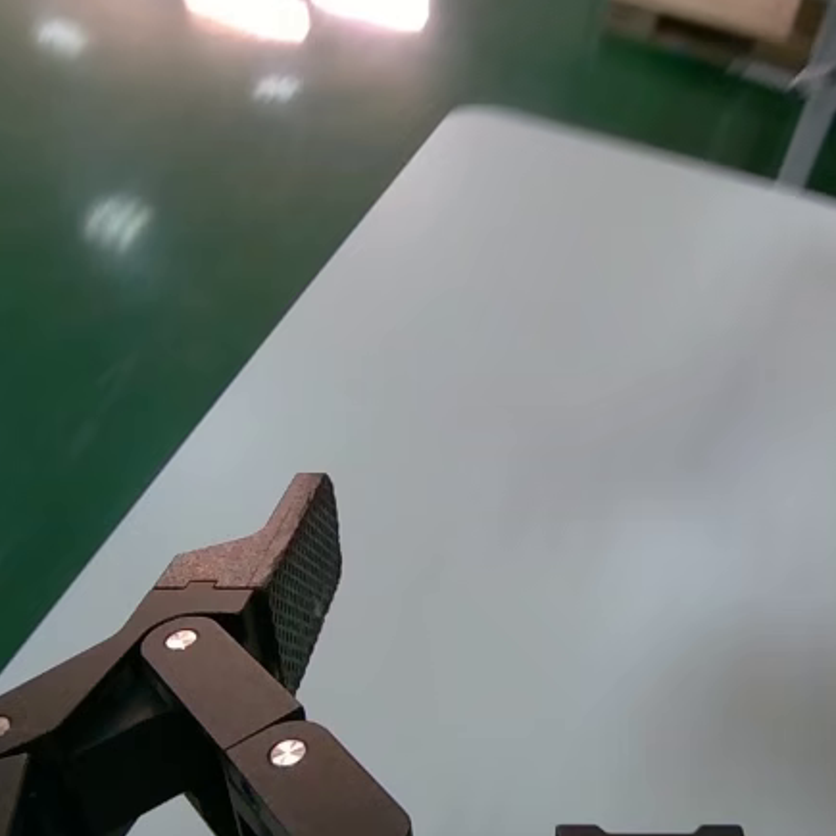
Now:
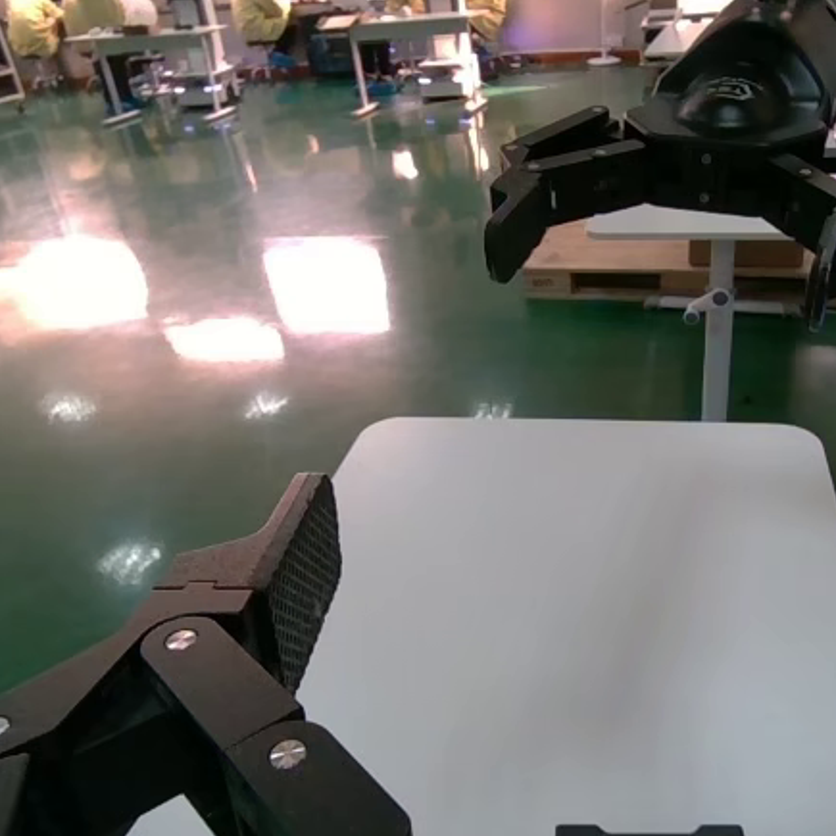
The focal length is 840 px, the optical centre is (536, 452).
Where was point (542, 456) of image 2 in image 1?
[643, 193]
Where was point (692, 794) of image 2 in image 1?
[757, 569]
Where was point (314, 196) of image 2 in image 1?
out of view
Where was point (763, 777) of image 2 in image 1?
[828, 569]
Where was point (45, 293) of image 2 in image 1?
out of view
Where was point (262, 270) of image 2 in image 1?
out of view
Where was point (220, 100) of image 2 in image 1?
out of view
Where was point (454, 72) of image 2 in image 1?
out of view
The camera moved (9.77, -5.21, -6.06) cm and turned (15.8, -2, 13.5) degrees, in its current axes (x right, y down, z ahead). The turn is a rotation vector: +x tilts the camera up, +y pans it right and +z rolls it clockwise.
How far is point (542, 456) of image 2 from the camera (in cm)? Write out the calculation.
In image 1: (643, 193)
Lens distortion: small
With the camera's turn undone = (643, 193) rotated by (-15.8, 2, -13.5) degrees = (633, 410)
Disparity in x = 633 - 542 = 91 px
Pixels from centre = 633 - 536 = 97 px
Depth = (focal length * move right - pixels from centre * move ahead) / disparity = (840 * 9.77 - 97 * (-6.06)) / 91 = (8206.8 - (-587.82)) / 91 = 8794.62 / 91 = 96.6 cm
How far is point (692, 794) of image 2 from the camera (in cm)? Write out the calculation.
In image 1: (757, 569)
Lens distortion: small
With the camera's turn undone = (757, 569) rotated by (-15.8, 2, -13.5) degrees = (858, 756)
Disparity in x = 858 - 692 = 166 px
Pixels from centre = 858 - 536 = 322 px
Depth = (focal length * move right - pixels from centre * move ahead) / disparity = (840 * 9.77 - 322 * (-6.06)) / 166 = (8206.8 - (-1951.32)) / 166 = 10158.12 / 166 = 61.2 cm
